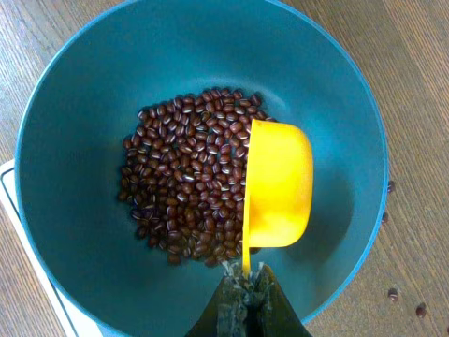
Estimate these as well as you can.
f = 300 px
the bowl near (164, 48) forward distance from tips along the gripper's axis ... 4.4in
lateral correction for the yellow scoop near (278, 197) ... right
